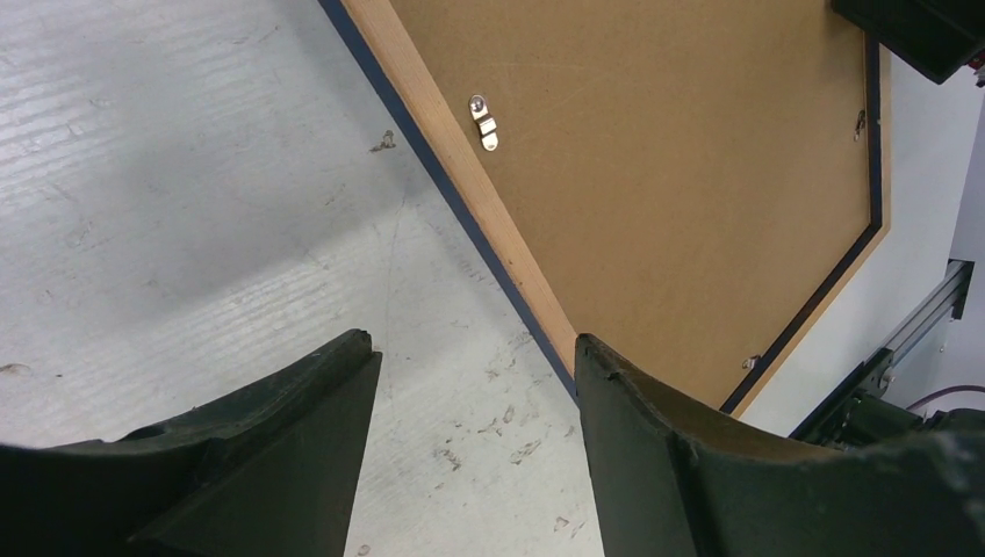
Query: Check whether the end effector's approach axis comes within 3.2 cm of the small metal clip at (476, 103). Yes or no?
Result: yes
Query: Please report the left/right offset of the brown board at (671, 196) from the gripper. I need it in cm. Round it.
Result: 11 cm right
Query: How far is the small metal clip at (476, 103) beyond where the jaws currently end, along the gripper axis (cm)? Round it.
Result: ~10 cm
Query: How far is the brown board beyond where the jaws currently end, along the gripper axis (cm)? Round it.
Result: ~14 cm
